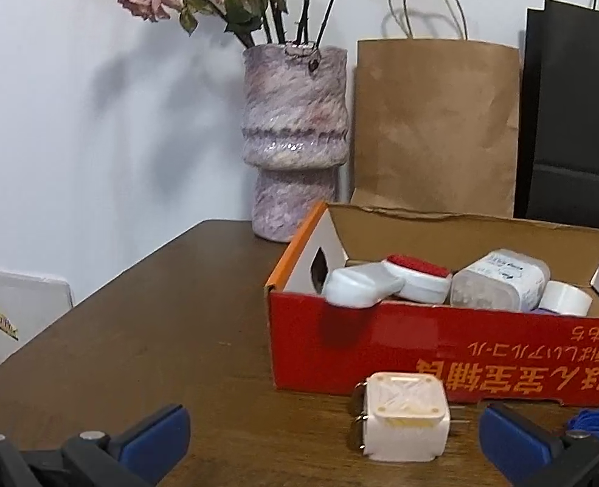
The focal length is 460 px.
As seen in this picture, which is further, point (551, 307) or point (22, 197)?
point (22, 197)

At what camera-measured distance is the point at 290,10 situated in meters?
0.58

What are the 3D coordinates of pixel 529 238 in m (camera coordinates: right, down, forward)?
(0.239, -0.010, 0.433)

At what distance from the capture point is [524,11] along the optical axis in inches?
19.51

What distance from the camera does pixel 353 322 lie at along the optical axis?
249mm

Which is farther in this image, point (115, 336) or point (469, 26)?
point (469, 26)

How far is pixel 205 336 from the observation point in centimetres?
34.4

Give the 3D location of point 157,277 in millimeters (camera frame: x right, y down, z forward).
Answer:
(-149, 33, 459)

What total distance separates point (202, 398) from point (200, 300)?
14.7 centimetres

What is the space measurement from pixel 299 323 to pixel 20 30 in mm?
851

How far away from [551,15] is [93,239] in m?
0.80

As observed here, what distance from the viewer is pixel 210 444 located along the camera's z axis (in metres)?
0.23

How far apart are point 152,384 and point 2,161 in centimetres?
78.4

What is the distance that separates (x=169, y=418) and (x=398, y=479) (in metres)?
0.14

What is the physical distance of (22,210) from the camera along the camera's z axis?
0.82m

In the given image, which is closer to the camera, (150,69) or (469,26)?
(469,26)

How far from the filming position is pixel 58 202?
783 millimetres

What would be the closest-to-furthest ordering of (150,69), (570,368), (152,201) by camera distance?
(570,368), (150,69), (152,201)

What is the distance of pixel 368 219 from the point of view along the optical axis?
463mm

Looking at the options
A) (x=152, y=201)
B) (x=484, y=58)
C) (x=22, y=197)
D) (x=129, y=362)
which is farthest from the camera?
(x=22, y=197)

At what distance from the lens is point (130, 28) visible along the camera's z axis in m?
0.65

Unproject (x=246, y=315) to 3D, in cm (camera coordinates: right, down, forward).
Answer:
(-4.5, 6.0, 37.9)

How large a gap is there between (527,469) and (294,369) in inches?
7.38
